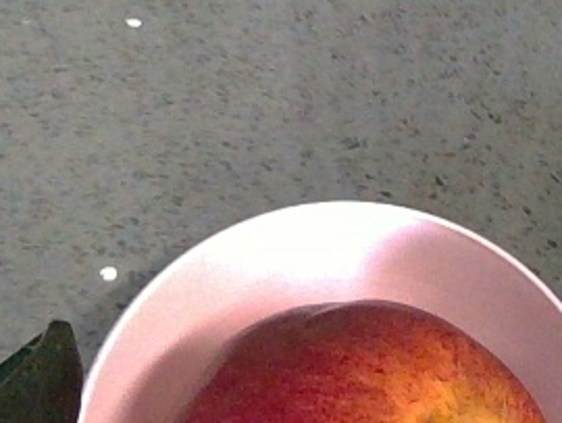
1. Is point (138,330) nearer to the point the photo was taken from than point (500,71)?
Yes
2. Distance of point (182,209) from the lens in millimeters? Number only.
270
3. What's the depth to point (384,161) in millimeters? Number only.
277
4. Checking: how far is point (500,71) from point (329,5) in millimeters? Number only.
73
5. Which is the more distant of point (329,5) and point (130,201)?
point (329,5)
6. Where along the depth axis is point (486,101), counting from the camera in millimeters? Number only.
291
